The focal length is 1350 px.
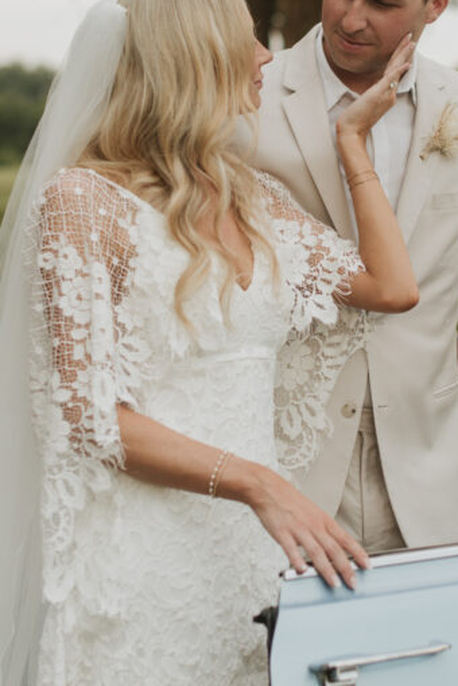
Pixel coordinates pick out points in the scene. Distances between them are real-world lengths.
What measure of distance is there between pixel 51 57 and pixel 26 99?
1318mm

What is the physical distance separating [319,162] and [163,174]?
47cm

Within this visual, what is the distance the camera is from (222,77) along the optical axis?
7.20ft

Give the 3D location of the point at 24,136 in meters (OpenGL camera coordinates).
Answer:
(-2.31, 2.34, -15.38)

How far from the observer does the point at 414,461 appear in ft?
8.49

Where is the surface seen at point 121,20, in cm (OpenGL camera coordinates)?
(-18, 54, -225)

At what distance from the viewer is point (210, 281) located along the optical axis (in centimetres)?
217

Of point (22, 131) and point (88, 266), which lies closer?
point (88, 266)

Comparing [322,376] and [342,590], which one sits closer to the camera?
[342,590]

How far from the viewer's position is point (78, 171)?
215cm

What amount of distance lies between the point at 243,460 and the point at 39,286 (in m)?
0.42

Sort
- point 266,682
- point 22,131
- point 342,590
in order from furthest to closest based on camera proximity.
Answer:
point 22,131, point 266,682, point 342,590

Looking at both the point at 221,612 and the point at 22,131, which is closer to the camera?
the point at 221,612

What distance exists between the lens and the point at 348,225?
2594 millimetres

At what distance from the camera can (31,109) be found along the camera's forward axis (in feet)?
48.8

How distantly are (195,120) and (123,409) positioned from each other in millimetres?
481

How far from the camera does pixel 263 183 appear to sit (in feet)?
8.25

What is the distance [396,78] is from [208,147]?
42 centimetres

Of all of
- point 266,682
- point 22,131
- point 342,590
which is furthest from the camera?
point 22,131

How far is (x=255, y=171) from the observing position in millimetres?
2532

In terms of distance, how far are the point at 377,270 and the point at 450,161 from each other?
15.2 inches

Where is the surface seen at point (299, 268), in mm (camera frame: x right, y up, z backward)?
(122, 128, -2326)

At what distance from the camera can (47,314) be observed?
6.91ft
